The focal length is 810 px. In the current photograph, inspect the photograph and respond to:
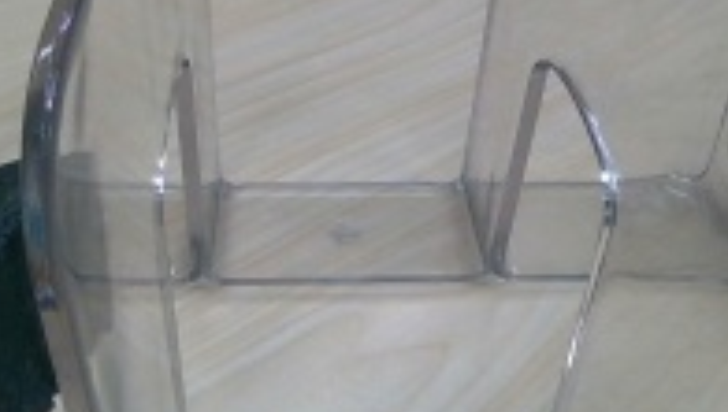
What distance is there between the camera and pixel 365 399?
19.7cm

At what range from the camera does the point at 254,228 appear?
23.9 cm

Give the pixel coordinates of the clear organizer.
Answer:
(443, 154)

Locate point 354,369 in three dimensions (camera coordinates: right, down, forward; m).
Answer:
(-0.002, 0.040, 0.203)

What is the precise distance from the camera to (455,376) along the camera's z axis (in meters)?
0.202

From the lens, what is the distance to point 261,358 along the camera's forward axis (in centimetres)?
20.4

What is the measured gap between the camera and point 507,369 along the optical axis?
205 millimetres

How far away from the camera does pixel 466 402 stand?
197mm

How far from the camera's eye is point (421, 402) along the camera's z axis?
19.6 centimetres

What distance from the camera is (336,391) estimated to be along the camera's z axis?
0.649 feet

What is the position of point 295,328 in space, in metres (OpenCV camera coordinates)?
(-0.018, 0.031, 0.212)
